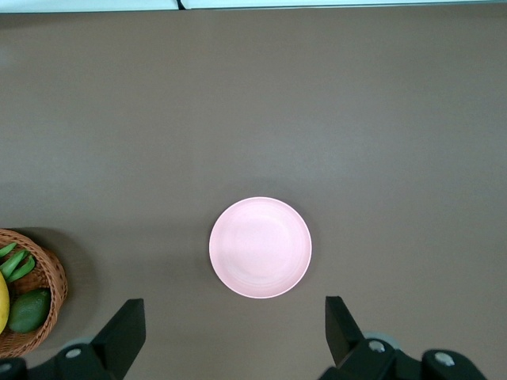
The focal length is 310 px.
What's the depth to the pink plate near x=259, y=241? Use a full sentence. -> The camera sees the pink plate near x=259, y=241 at a depth of 60.6 centimetres.
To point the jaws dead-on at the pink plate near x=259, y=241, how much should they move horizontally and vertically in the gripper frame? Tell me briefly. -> Shift 2.3 centimetres to the right and 9.0 centimetres down.
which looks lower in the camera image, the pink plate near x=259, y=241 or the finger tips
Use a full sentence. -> In the camera image, the finger tips appear lower than the pink plate near x=259, y=241.
